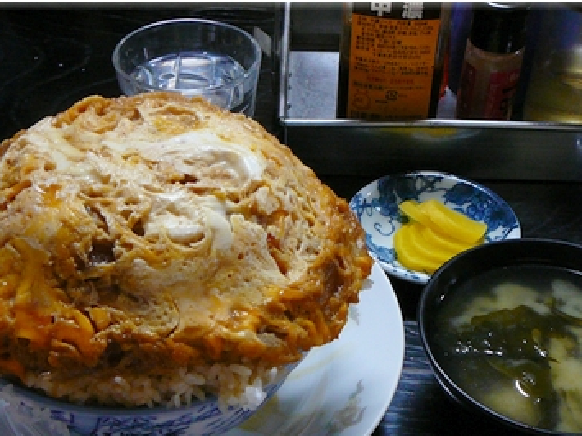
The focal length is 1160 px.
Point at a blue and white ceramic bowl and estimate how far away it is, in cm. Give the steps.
Position in the image: (123, 420)
Endpoints: (9, 417), (271, 397)
Size in pixels = √((271 − 9)² + (417 − 397)²) = 263 px
Physical size ≈ 10.6 cm
Distance = focal length × physical size ÷ size in pixels = 1160 × 10.6 ÷ 263 = 46.8 cm
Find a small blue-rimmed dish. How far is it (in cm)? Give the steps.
Position in the image: (420, 190)
Endpoints: (358, 218), (509, 205)
Size in pixels = √((509 − 358)² + (218 − 205)²) = 152 px
Physical size ≈ 8.6 cm
Distance = focal length × physical size ÷ size in pixels = 1160 × 8.6 ÷ 152 = 65.6 cm
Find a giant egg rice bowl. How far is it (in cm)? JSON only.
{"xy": [141, 258], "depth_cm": 45.2}
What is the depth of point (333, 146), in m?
0.671
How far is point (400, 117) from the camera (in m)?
0.675
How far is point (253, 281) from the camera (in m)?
0.465
